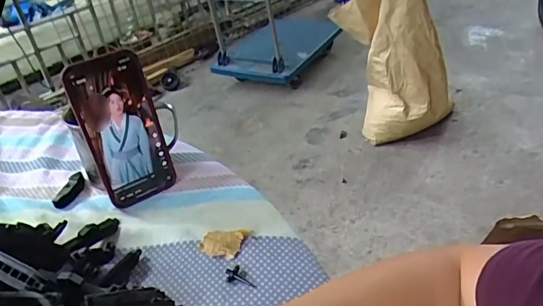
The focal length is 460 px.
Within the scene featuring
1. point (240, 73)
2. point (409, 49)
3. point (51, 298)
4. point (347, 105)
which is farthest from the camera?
point (240, 73)

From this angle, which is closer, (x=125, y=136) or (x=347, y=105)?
(x=125, y=136)

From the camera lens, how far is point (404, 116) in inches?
75.13

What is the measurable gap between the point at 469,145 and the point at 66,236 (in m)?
1.77

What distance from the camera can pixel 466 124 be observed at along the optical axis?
6.722ft

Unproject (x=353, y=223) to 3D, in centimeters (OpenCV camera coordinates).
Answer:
(28.4, 24.5, 158.5)

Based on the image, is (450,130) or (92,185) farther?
(450,130)

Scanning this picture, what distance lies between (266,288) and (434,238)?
123.5 cm

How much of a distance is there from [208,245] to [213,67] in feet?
7.55

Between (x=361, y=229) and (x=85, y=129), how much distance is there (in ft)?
4.06

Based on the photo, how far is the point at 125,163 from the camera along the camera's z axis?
1.624 feet

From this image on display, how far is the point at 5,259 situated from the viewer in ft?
1.23

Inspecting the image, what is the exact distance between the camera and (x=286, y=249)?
0.42 metres

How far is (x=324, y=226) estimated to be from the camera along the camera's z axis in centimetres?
160.1

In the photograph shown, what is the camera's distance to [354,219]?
1.60 meters

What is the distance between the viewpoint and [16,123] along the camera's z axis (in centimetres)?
70.3

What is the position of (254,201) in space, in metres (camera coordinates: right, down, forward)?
(-0.019, 0.052, 0.489)

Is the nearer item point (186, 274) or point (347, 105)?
point (186, 274)

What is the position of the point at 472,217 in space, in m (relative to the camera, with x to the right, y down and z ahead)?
(0.676, 0.217, 1.543)

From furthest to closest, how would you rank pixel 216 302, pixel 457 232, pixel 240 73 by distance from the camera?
pixel 240 73
pixel 457 232
pixel 216 302

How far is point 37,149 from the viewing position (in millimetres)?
628

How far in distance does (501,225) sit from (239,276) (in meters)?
0.46

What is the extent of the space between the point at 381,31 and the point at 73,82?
60.33 inches
